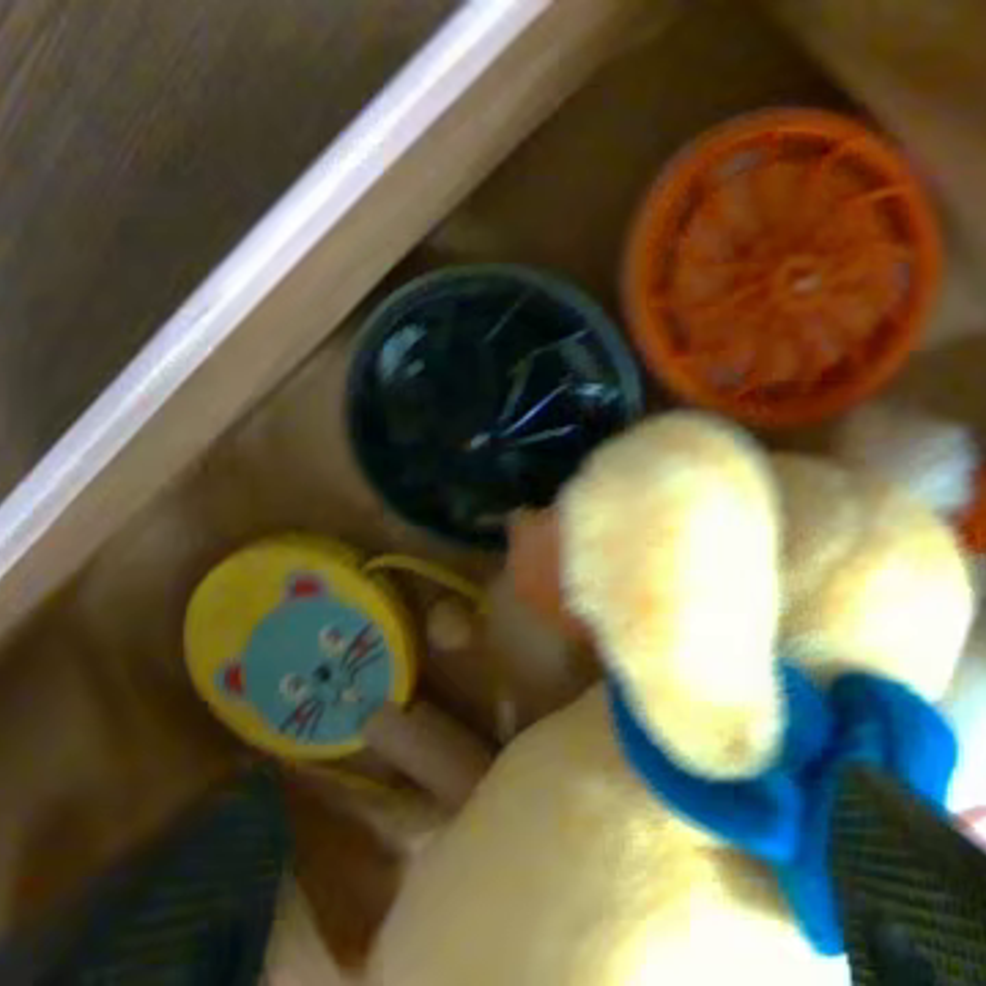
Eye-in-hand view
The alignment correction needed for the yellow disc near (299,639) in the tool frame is 54 mm to the left and 37 mm down.
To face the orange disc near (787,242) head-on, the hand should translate 37 mm to the right and 46 mm up.
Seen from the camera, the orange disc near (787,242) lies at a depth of 145 mm.
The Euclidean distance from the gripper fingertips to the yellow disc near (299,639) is 106 mm.
